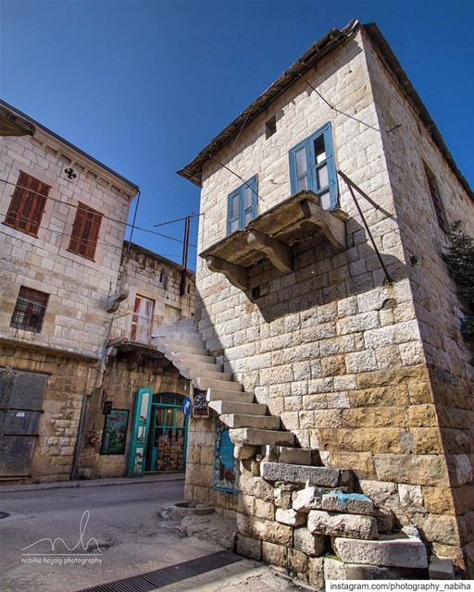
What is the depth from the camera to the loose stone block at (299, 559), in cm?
338.1
